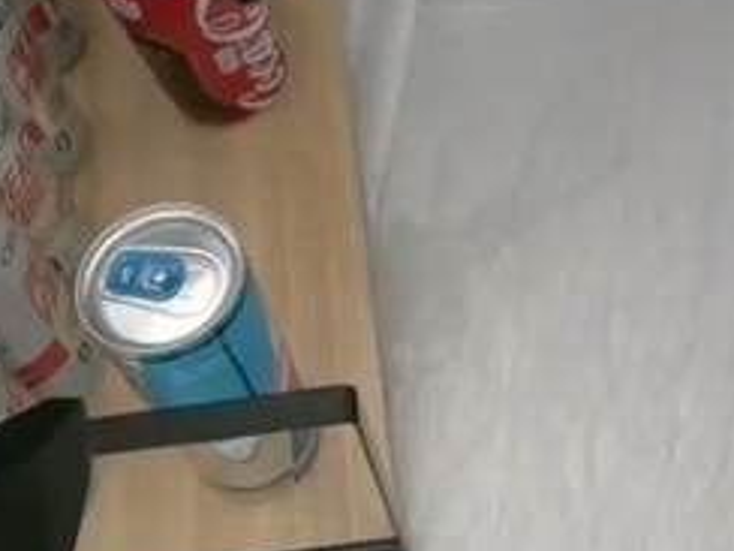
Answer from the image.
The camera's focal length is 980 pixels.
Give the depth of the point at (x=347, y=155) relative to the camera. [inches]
The camera is 18.6 in from the point at (x=347, y=155).

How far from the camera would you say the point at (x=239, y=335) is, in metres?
Roughly 0.293 m from the viewpoint.

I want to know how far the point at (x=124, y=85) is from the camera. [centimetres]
Roughly 51.7 cm from the viewpoint.

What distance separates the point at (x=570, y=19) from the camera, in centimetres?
Approximately 55.9 cm.

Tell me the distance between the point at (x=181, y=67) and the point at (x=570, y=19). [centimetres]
23.8 cm

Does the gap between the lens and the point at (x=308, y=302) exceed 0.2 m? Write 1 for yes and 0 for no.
1

